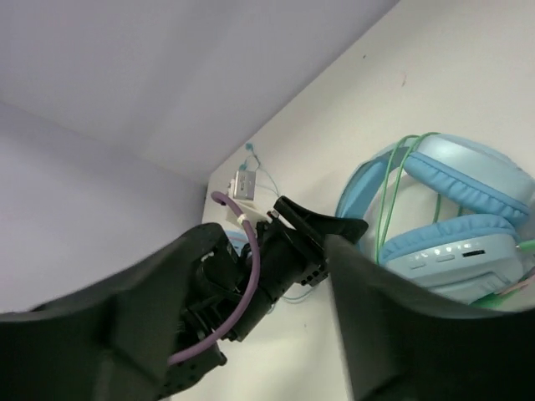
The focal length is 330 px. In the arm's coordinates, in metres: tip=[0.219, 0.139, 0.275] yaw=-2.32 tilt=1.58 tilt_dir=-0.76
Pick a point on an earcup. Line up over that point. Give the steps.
Earcup: at (471, 225)
Going straight down, the gripper lands at: (516, 347)
Gap right in the picture ≈ 0.034 m (measured parallel to the ground, though from here the point appears left of the landing spot)
Gap up in the picture ≈ 0.066 m
Picture right, in the arm's axes = (cos(yaw), sin(yaw)) = (cos(-2.32), sin(-2.32)) = (-0.681, -0.732)
Picture up, in the arm's axes = (-sin(yaw), cos(yaw)) = (0.732, -0.681)
Move = gap right × picture right + gap up × picture up = 0.034 × (-0.681, -0.732) + 0.066 × (0.732, -0.681) = (0.025, -0.070) m
New position = tip + move = (0.219, 0.139) + (0.025, -0.070) = (0.244, 0.069) m
Length of the move = √(0.025² + (-0.070)²) = 0.074 m
Lined up before the move (within 0.02 m)? 0.074 ≥ 0.02, so no
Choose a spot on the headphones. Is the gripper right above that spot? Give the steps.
Headphones: at (463, 258)
Going straight down, the gripper lands at: (516, 347)
Gap right in the picture ≈ 0.019 m (measured parallel to the ground, though from here the point appears left of the landing spot)
Gap up in the picture ≈ 0.044 m
Picture right, in the arm's axes = (cos(yaw), sin(yaw)) = (cos(-2.32), sin(-2.32)) = (-0.681, -0.732)
Picture up, in the arm's axes = (-sin(yaw), cos(yaw)) = (0.732, -0.681)
Move = gap right × picture right + gap up × picture up = 0.019 × (-0.681, -0.732) + 0.044 × (0.732, -0.681) = (0.019, -0.044) m
New position = tip + move = (0.219, 0.139) + (0.019, -0.044) = (0.238, 0.095) m
Length of the move = √(0.019² + (-0.044)²) = 0.048 m
Lined up (within 0.02 m)? 0.048 ≥ 0.02, so no
